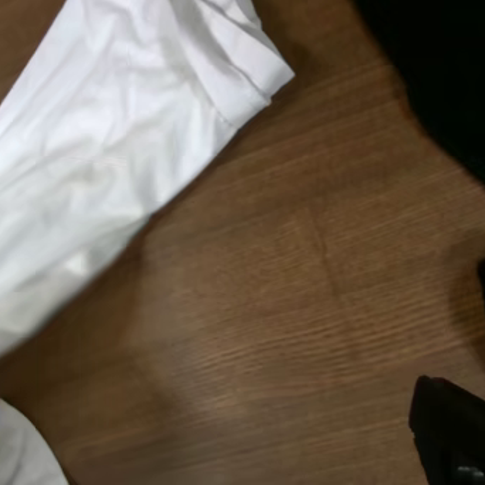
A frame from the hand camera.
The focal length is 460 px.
**Question:** For alignment with the white fabric located at [155, 68], how should the TCP move across and up or down in its own frame? Use a full sentence.
**Answer:** The gripper is lined up with the white fabric located at [155, 68] once it moves 40mm to the left and 41mm up.

**Question:** Guess how far the white fabric located at [155, 68] is from the lens. Use a full sentence.
**Answer:** The distance between the camera and the white fabric located at [155, 68] comes out to 305mm.

